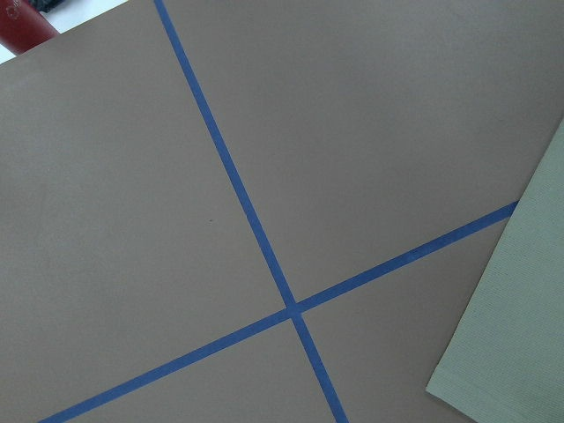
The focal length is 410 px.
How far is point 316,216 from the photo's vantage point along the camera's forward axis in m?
0.396

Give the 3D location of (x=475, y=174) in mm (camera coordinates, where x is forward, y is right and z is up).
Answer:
(386, 182, 38)

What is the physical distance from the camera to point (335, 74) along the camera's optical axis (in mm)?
424

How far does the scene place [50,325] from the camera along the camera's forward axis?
15.94 inches

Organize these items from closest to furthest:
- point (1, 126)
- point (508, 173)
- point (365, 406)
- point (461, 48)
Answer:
1. point (365, 406)
2. point (508, 173)
3. point (461, 48)
4. point (1, 126)

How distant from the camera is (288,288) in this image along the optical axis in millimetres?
384

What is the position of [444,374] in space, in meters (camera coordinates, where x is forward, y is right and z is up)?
(0.353, 0.140, -0.138)

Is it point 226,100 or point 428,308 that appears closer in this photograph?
point 428,308

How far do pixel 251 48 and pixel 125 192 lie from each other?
0.671 feet

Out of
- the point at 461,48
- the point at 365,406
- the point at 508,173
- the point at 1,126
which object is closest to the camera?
the point at 365,406

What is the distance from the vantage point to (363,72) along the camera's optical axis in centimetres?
42.1

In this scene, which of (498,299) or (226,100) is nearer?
(498,299)

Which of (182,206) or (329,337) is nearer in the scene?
(329,337)

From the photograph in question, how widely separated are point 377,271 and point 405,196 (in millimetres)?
77

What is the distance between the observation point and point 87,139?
44.5cm

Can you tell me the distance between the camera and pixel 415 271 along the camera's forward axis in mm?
374

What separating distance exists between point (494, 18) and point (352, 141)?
195 mm

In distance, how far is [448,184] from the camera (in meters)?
0.386

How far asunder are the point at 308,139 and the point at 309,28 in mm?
126

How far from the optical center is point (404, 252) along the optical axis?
1.241 feet

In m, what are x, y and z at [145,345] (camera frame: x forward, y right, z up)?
(0.390, -0.130, -0.125)

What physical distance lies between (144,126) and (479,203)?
1.137 feet

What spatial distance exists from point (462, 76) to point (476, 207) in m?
0.134
